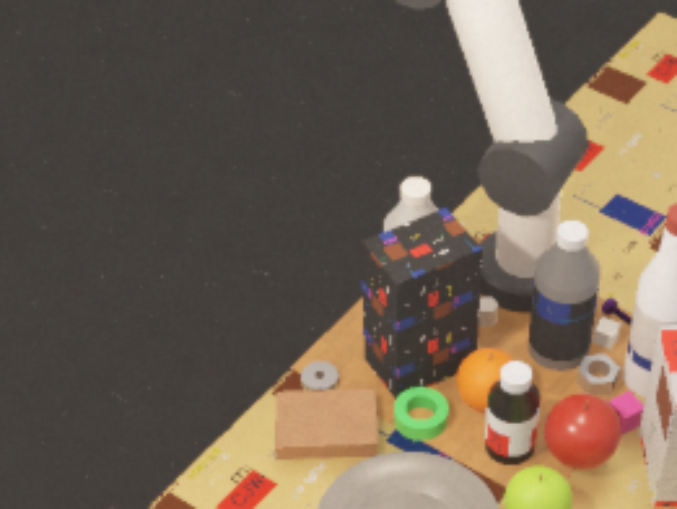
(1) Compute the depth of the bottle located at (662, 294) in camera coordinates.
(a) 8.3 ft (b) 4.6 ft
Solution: (b) 4.6 ft
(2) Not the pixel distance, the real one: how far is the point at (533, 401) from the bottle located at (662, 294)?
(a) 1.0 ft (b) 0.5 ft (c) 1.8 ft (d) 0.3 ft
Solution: (b) 0.5 ft
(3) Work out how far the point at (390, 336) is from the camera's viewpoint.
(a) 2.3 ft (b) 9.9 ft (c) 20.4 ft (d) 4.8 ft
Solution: (d) 4.8 ft
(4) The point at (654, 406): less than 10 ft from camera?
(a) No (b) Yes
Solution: (b) Yes
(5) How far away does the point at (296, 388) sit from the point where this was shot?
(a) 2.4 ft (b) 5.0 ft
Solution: (b) 5.0 ft
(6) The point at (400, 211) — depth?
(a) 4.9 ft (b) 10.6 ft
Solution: (a) 4.9 ft
